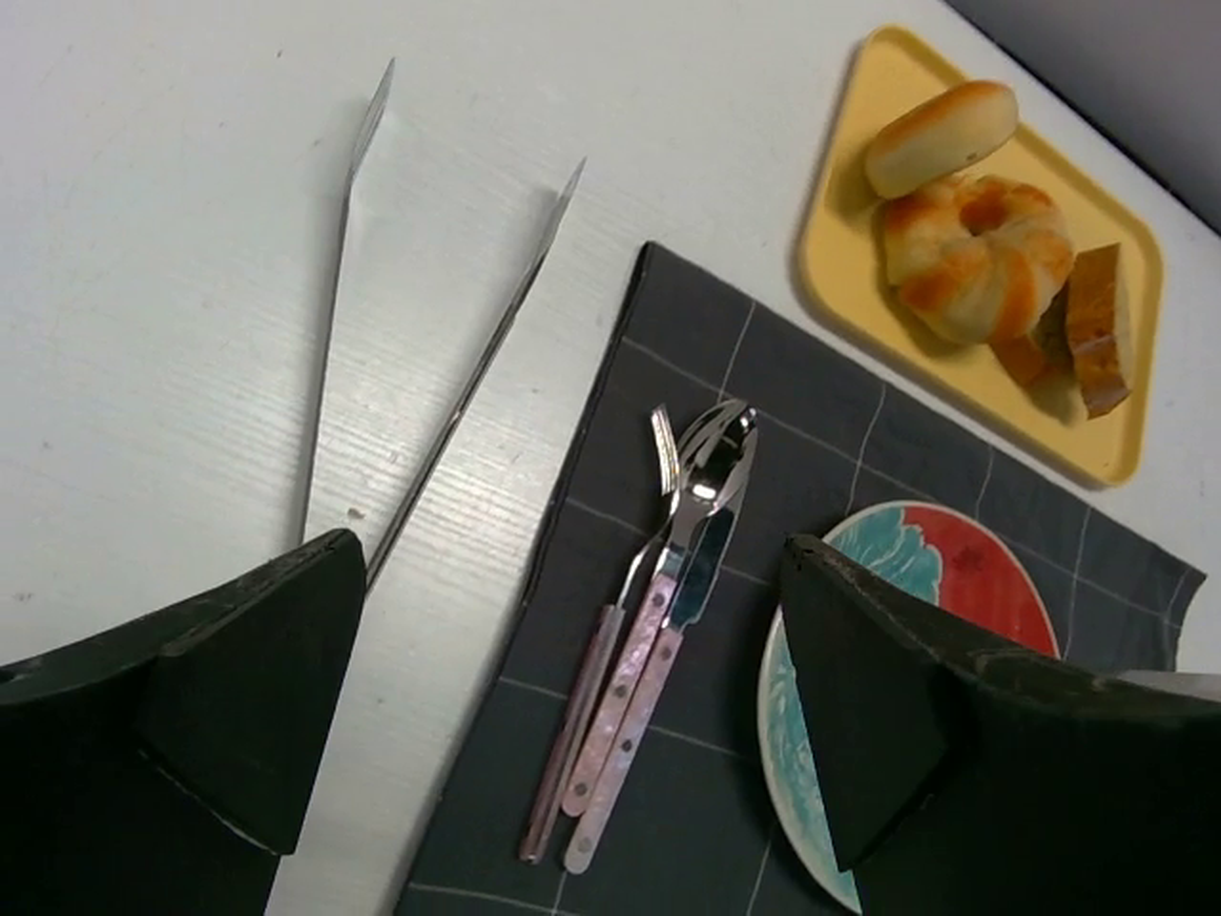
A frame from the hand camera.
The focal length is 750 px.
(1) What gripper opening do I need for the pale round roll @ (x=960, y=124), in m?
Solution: 0.040 metres
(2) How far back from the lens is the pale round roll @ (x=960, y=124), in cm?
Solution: Looks like 39.5 centimetres.
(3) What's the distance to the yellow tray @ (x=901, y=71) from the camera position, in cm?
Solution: I'd say 49.7 centimetres.
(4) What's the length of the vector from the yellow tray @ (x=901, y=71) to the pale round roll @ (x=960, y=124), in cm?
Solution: Estimated: 13.2 centimetres.
